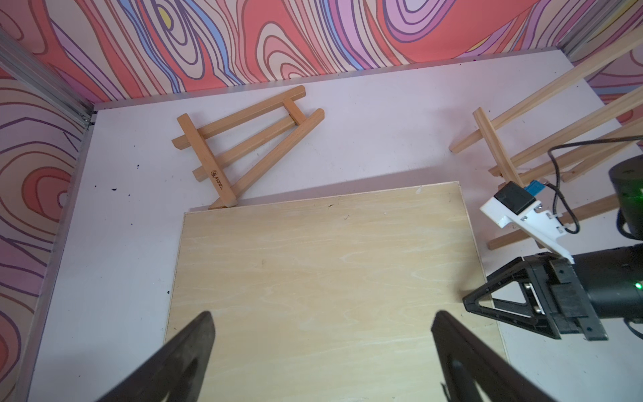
**depth from camera for the light-wood easel at (565, 131)
[A] 19.1 centimetres [B] 30.0 centimetres**
B

**depth from camera for the small dark-wood easel at (243, 146)
[A] 43.8 centimetres [B] 71.6 centimetres**
A

**depth from camera for point (431, 169)
[A] 29.6 centimetres [B] 65.6 centimetres [C] 44.0 centimetres [D] 97.7 centimetres**
C

**depth from camera for point (231, 104)
[A] 49.4 centimetres [B] 24.7 centimetres**
A

**depth from camera for point (73, 368)
[A] 31.7 centimetres [B] 15.6 centimetres**
A

**depth from camera for point (276, 279)
[A] 86.0 centimetres [B] 52.2 centimetres [C] 19.3 centimetres [D] 31.7 centimetres**
D

**Depth-wise, point (261, 181) or point (580, 24): which comes first?
[A] point (261, 181) [B] point (580, 24)**
A

**what depth is point (138, 326) at
[A] 17.5 centimetres [B] 123.7 centimetres [C] 33.6 centimetres [D] 64.5 centimetres**
C

